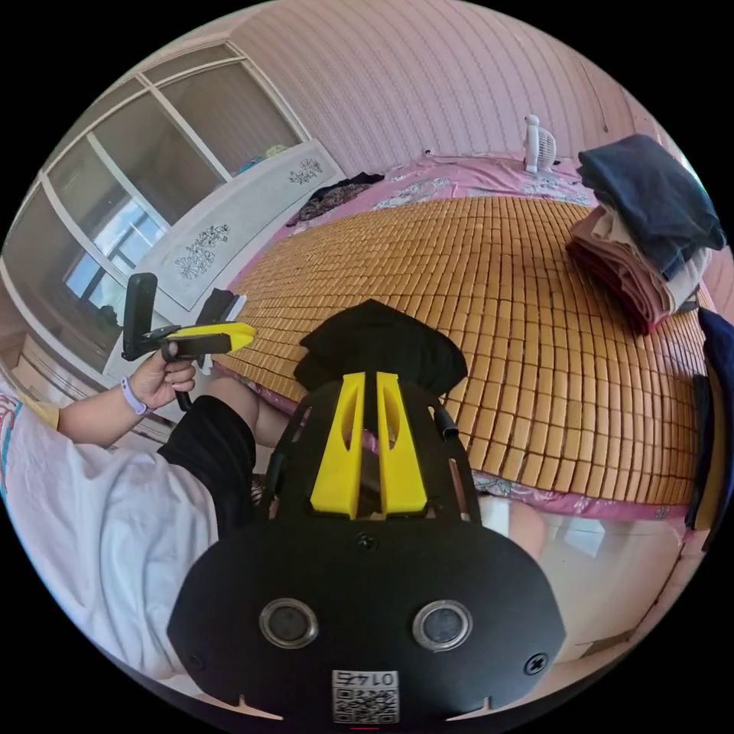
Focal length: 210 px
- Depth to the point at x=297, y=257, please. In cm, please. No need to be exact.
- The camera is separated from the point at x=297, y=257 by 68 cm.
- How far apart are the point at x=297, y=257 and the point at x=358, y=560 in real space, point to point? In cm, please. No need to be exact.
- The straight-line distance between the point at x=297, y=257 and the point at x=358, y=560 is 84 cm.
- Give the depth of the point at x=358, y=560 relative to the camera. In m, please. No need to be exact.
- Along the camera's viewing axis, the point at x=358, y=560 is 0.04 m out.
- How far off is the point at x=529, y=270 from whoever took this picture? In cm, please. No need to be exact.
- Relative to the camera, the point at x=529, y=270 sits at a depth of 27 cm.
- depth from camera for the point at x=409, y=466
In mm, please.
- Relative to the camera, the point at x=409, y=466 sits at a depth of 68 mm.
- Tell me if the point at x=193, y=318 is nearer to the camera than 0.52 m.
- No.
